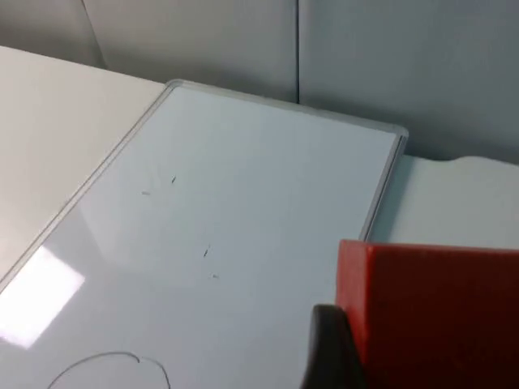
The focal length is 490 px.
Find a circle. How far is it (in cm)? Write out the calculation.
Location: (109, 369)
Edge pixels: (65, 369), (165, 369)
Size in pixels = 165 - 65 = 100 px
Actual size ≈ 10.5 cm
Distance = focal length · actual size / size in pixels = 490 · 10.5 / 100 = 51.5 cm
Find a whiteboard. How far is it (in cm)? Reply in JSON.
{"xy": [244, 203], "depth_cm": 64.8}
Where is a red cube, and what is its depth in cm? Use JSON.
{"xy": [438, 317], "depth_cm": 9.7}
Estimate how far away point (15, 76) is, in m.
0.89
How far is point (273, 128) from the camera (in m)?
0.74
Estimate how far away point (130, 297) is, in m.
0.57
